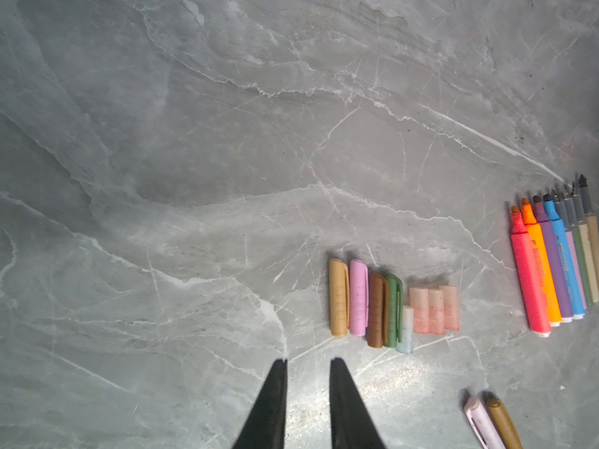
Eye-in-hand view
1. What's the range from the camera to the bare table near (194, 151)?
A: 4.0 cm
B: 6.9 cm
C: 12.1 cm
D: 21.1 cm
D
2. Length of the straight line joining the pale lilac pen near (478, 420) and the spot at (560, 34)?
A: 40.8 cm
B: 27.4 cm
A
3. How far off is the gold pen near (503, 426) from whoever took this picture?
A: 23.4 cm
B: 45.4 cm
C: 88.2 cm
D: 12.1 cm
A
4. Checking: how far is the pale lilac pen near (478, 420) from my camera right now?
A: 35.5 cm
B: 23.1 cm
B
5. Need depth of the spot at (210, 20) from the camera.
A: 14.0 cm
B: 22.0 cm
B
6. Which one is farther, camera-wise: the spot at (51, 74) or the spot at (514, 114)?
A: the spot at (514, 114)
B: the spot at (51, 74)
A
